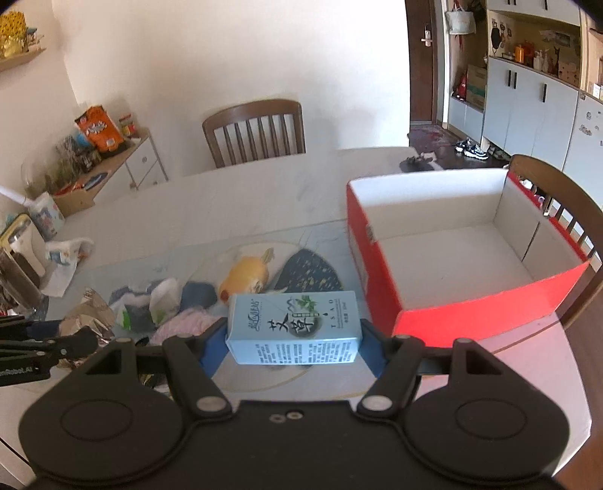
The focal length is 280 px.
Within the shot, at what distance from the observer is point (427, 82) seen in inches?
93.05

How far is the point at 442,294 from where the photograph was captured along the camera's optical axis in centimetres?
32.8

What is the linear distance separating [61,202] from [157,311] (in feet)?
2.347

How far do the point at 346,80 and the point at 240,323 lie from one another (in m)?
1.285

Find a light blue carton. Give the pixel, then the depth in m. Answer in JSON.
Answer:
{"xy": [294, 328], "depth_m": 0.126}

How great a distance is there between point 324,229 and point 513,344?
1.101 ft

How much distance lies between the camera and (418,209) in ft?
1.258

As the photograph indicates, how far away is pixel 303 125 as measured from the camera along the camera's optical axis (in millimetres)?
1220

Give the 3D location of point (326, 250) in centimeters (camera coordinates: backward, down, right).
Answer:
(-42.0, -1.1, 4.6)

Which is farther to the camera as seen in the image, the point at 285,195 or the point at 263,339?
the point at 285,195

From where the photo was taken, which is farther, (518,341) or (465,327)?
(518,341)

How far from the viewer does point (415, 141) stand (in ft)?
7.731

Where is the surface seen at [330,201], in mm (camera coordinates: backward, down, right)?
(-513, -105, 64)

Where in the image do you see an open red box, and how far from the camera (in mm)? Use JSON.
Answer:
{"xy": [463, 260], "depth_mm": 362}

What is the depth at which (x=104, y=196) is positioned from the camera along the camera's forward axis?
0.772 meters

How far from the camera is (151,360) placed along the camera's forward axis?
0.081 m

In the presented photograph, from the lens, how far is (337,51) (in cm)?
97.4

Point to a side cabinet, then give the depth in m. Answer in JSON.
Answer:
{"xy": [113, 169], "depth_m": 0.839}

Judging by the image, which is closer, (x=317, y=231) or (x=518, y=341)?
(x=518, y=341)

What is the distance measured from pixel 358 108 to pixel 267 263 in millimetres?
1093

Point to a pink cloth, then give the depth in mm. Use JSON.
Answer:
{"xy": [188, 324], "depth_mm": 296}
